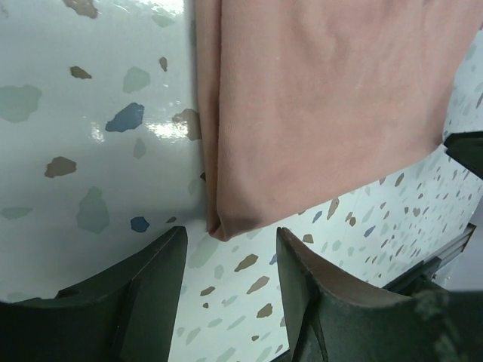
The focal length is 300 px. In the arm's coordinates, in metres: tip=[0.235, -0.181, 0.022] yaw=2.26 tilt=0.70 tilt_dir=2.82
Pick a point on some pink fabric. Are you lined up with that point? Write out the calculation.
Pink fabric: pixel (324, 93)
Spot straight below the gripper: (227, 229)
Gap right in the picture ~ 0.067 m
Gap up in the picture ~ 0.059 m
Picture right, in the arm's axes = (cos(yaw), sin(yaw)) = (cos(2.26), sin(2.26)) = (-0.636, 0.772)
Picture up, in the arm's axes = (-sin(yaw), cos(yaw)) = (-0.772, -0.636)
Move = gap right * picture right + gap up * picture up = 0.067 * (-0.636, 0.772) + 0.059 * (-0.772, -0.636) = (-0.088, 0.014) m
Target = tip + move = (0.235, -0.181) + (-0.088, 0.014) = (0.147, -0.167) m
Distance to move = sqrt((-0.088)**2 + 0.014**2) = 0.089 m
Lined up (within 0.02 m)? 0.089 >= 0.02, so no
